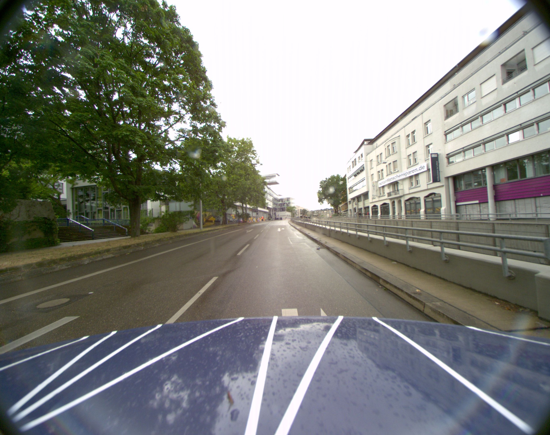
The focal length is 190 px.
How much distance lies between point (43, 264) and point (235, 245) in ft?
24.4

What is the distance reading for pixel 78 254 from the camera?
334 inches

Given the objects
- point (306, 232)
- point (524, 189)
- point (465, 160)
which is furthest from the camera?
point (465, 160)

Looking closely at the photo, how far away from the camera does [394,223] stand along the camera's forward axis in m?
18.7

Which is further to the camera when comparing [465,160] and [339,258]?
[465,160]

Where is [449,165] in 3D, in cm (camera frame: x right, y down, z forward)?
(2245, -698, 2507)

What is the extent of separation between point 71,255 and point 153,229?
1887 centimetres

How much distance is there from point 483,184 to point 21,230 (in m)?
46.4

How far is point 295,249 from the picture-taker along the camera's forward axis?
31.5 feet

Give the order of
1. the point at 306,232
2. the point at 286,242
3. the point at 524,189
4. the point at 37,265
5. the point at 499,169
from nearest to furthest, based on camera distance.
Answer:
the point at 37,265 < the point at 286,242 < the point at 306,232 < the point at 524,189 < the point at 499,169

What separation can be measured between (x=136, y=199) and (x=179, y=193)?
16.7 ft

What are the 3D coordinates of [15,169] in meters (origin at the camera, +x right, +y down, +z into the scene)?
(-10.41, -1.99, 7.72)

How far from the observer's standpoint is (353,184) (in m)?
56.8

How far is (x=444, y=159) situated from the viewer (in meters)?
25.6

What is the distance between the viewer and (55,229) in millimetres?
14702

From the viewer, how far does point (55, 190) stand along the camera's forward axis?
2951 cm

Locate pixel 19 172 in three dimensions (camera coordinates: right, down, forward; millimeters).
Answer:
(-10413, -1921, 7849)

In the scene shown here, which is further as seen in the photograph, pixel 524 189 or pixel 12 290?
pixel 524 189

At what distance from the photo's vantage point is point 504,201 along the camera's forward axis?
20.0m

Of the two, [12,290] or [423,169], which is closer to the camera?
[12,290]

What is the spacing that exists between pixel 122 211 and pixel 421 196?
49334mm

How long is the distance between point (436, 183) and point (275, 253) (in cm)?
3001

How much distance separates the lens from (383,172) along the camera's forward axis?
40.4 metres
